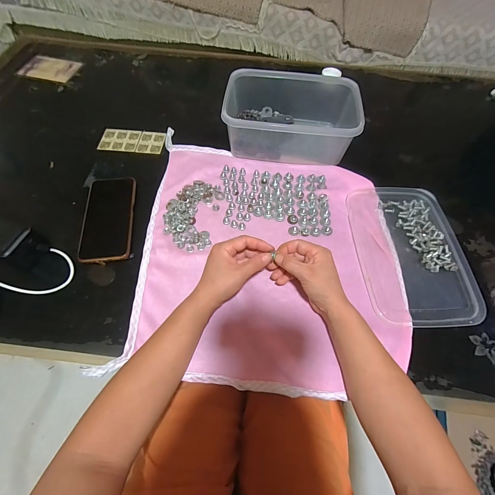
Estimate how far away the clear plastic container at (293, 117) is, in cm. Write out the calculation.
Endpoints: (221, 111), (365, 123)
True size: about 28.7 cm
Size in the image = sqrt((365 - 221)^2 + (123 - 111)^2) = 144 px
Focal length: about 270 px
Distance from the camera = focal length * true size / size in the image = 270 * 28.7 / 144 = 53.8 cm
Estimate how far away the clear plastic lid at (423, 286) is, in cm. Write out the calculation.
Endpoints: (413, 188), (452, 327)
True size: about 23.8 cm
Size in the image = sqrt((452 - 413)^2 + (327 - 188)^2) = 144 px
Distance from the camera = focal length * true size / size in the image = 270 * 23.8 / 144 = 44.6 cm
